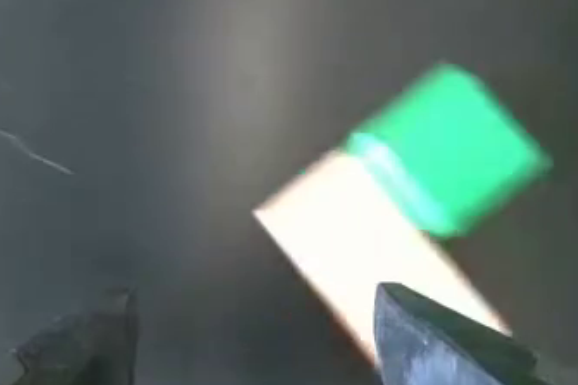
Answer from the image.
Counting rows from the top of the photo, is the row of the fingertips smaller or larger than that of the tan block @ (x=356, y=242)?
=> The row number is larger for the fingertips.
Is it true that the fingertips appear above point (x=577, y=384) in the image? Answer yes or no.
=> Yes.
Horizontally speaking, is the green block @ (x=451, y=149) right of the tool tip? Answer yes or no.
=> yes
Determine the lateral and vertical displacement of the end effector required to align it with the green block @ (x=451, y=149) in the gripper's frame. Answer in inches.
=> Shift 1.8 in right and 1.0 in up.
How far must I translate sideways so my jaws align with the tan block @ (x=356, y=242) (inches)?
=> Just about 1.2 in right.
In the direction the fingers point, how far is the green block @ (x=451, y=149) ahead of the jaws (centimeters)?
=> Around 3.3 cm forward.
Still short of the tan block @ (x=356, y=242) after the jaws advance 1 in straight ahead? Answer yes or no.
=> yes
